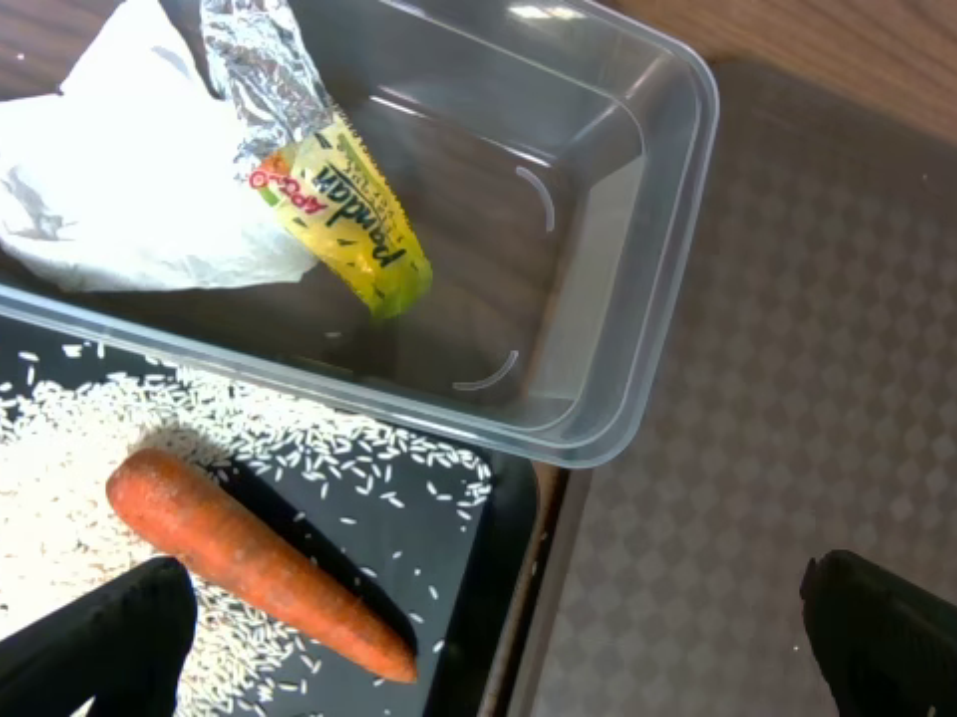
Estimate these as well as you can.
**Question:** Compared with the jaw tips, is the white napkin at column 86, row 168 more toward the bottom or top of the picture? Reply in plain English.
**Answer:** The white napkin at column 86, row 168 is nearer the top of the picture than the jaw tips.

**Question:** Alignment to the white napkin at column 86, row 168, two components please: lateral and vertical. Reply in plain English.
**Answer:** 150 millimeters to the left and 32 millimeters up to line up with the white napkin.

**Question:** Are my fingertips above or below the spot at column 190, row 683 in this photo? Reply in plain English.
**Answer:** In the photo, the fingertips are above the spot at column 190, row 683.

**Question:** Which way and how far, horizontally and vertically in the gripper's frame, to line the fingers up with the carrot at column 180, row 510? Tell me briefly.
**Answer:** You'd move 109 millimeters to the left and 71 millimeters down.

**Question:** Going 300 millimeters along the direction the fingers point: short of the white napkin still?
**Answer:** no

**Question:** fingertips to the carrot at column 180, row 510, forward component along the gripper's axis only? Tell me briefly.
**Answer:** 104 millimeters in the pointing direction.

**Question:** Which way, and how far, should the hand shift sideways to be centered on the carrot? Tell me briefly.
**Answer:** Roughly 109 millimeters to the left.

